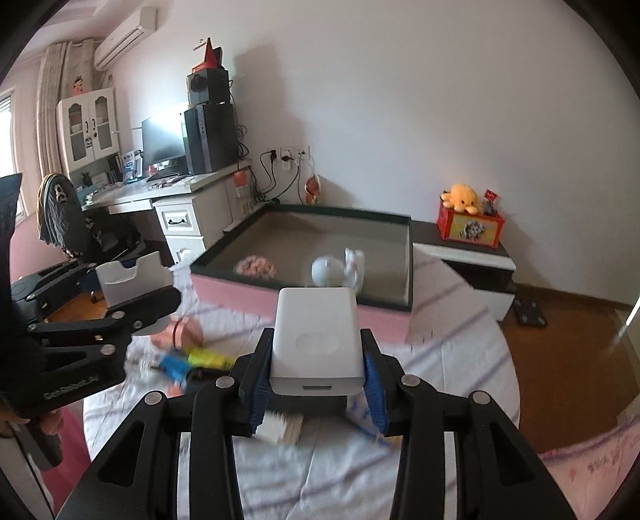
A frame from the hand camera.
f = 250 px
the monitor near <164, 140> → the surface at <283, 383> length: 1.762 meters
pixel of the red box: <470, 220>
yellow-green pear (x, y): no yellow-green pear in view
more distant: the surface at <181, 167> or the white power adapter near <318, 340>: the surface at <181, 167>
